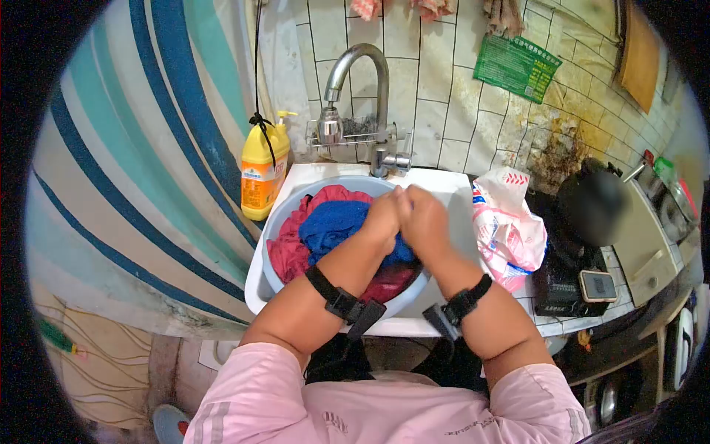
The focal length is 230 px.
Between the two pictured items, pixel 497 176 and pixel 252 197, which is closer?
pixel 497 176

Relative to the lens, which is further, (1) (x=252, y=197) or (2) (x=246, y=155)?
(1) (x=252, y=197)

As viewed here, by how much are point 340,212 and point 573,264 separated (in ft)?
1.892

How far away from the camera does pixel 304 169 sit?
0.577 meters

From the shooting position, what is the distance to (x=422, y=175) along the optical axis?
0.581m

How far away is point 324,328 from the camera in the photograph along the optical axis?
0.283 meters

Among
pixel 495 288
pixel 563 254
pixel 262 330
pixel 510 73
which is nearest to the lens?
pixel 262 330

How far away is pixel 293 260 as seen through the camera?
0.396 m

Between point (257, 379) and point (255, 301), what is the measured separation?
0.702 ft

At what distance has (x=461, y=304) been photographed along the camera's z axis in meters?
0.310

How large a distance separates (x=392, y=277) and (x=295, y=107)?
1.526 ft

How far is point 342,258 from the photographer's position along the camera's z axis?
310mm

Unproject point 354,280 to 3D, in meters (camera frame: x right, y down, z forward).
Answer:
(-0.025, 0.068, 0.311)

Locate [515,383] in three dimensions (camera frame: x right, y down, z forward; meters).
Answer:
(0.186, 0.199, 0.203)

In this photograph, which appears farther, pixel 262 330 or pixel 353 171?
pixel 353 171

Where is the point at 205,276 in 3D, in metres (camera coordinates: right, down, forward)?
(-0.329, 0.087, 0.354)

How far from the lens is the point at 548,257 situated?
1.409 ft

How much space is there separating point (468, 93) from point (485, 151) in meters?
0.173

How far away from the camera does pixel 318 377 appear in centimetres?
47.4

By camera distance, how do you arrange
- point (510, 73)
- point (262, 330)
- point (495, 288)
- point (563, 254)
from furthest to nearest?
point (563, 254) > point (510, 73) > point (495, 288) > point (262, 330)

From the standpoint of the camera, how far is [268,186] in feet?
1.512

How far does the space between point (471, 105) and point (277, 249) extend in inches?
20.23

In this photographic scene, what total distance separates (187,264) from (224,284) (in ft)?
0.338
